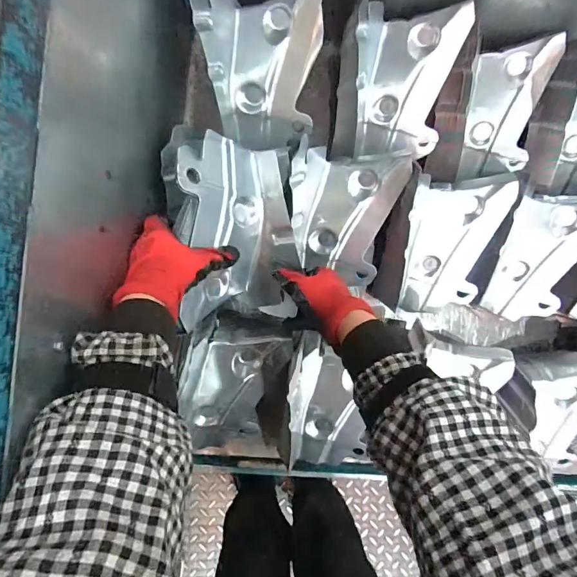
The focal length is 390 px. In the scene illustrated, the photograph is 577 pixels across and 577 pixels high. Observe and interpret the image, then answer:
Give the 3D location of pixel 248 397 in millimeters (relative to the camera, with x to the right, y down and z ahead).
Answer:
(-53, 142, 519)

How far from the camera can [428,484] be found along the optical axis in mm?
233

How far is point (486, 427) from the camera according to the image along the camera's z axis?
25.6 centimetres

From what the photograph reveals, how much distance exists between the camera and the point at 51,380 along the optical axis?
0.27 m

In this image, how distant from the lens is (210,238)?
411 mm

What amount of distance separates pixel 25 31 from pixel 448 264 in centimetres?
48.1

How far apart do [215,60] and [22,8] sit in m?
0.30

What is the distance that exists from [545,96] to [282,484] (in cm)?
90.8

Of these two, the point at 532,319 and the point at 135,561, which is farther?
the point at 532,319

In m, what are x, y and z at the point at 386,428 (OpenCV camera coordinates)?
(0.068, 0.097, 0.276)

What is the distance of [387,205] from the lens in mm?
484

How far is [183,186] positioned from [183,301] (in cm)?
11.6

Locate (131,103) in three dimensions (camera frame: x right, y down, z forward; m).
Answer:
(-0.148, -0.175, 0.365)

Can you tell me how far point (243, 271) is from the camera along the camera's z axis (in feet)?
1.56

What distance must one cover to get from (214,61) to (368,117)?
0.20m

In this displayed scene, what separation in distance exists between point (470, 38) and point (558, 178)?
24.6 cm

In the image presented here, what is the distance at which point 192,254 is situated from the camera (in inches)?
14.74

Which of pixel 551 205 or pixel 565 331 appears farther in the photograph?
pixel 565 331

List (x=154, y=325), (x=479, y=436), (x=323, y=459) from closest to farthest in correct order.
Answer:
(x=479, y=436), (x=154, y=325), (x=323, y=459)

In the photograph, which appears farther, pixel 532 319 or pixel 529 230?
pixel 532 319

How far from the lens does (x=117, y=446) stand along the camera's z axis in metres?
0.22

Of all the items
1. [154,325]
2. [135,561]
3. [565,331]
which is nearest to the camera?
[135,561]

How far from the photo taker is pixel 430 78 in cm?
48.1
